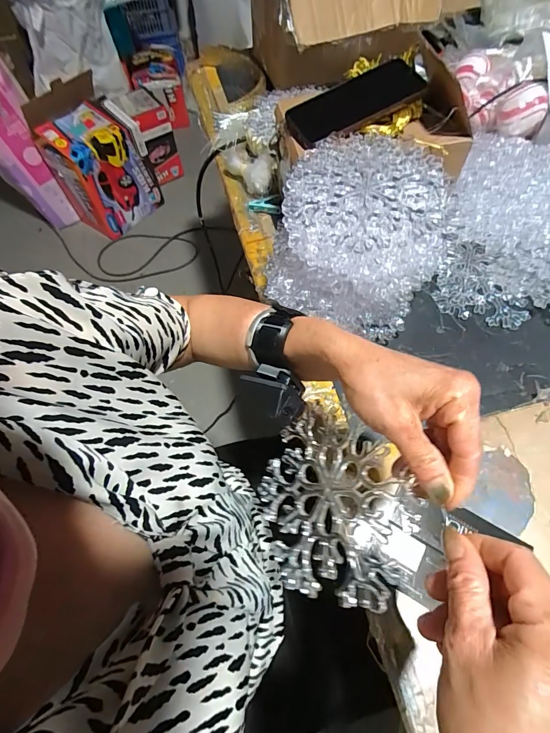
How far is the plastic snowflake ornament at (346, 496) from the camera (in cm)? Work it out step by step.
Edge pixels: (314, 404), (314, 597)
Real size ~ 15.7 cm
Size in the image = 597 - 404 = 193 px
Focal length ~ 370 px
Depth = focal length * real size / size in the image = 370 * 15.7 / 193 = 30.1 cm
